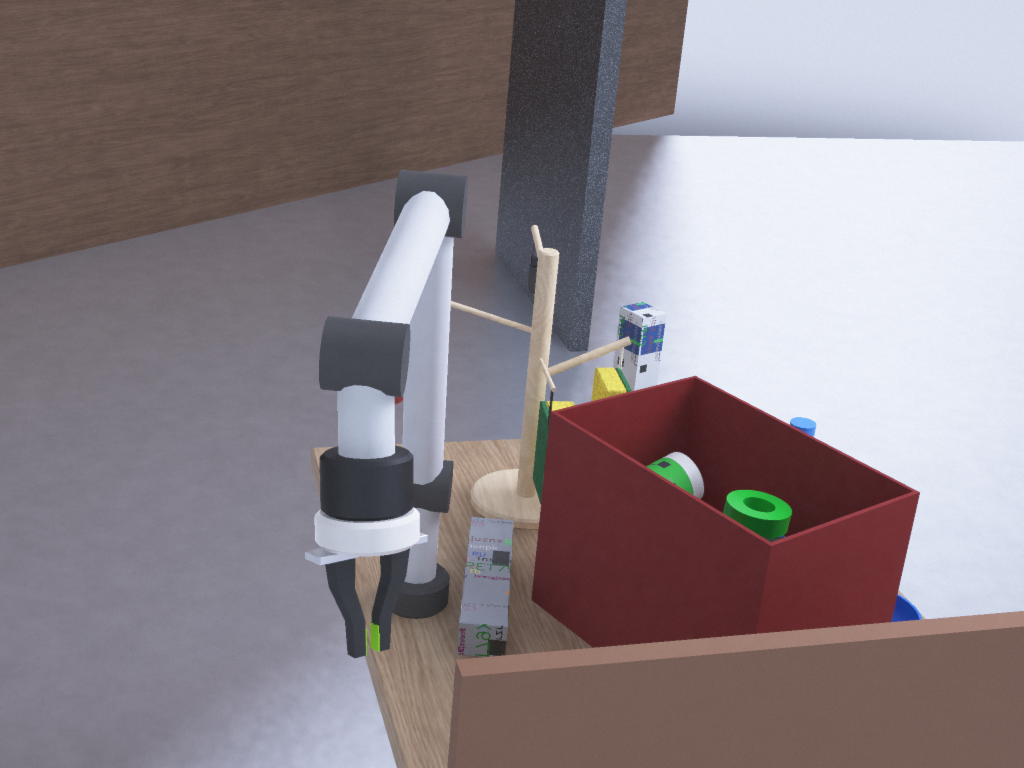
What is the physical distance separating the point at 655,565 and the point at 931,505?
6.671 ft

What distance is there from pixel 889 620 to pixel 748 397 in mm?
2320

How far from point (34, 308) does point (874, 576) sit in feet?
9.896

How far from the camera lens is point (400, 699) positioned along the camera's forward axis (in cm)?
130.8

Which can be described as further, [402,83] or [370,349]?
[402,83]

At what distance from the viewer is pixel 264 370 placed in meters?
3.556

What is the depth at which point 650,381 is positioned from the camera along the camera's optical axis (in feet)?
5.857

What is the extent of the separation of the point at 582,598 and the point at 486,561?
0.120 m

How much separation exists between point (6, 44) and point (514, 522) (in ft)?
9.388

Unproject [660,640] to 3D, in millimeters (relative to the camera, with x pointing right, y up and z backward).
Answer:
(140, -242, -1324)

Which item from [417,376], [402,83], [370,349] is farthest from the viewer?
[402,83]

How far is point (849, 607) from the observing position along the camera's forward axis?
129.7cm

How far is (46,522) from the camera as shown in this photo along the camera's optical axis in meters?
2.788

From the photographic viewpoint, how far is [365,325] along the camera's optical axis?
0.989 m

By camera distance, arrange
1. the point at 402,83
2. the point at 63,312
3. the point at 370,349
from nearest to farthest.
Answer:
the point at 370,349
the point at 63,312
the point at 402,83

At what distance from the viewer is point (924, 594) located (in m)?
2.809

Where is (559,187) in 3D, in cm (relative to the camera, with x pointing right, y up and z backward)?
(13.1, 54.1, -387.0)

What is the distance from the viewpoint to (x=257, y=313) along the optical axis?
391.1 cm

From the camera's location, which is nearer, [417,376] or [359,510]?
[359,510]

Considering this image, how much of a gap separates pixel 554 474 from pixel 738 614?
0.262 m

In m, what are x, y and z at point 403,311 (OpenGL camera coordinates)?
(-0.080, 0.054, -1.038)

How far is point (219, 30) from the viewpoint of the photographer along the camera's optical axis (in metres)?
4.423

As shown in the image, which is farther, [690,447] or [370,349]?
[690,447]
